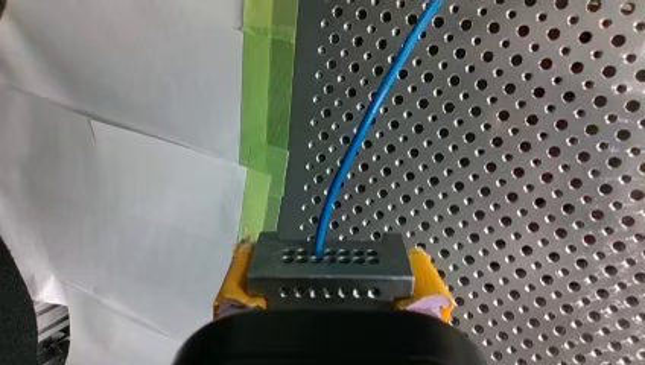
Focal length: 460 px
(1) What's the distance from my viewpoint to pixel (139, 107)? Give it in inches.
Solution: Around 18.7 inches
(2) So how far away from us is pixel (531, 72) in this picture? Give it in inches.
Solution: Around 13.0 inches
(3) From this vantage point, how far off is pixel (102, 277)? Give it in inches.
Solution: Around 23.1 inches
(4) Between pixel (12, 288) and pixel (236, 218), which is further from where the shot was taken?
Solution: Pixel (12, 288)
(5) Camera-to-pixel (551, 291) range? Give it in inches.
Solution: Around 14.4 inches
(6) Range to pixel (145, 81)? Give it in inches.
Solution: Around 18.2 inches
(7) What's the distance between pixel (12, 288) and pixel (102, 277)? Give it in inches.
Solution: Around 5.2 inches
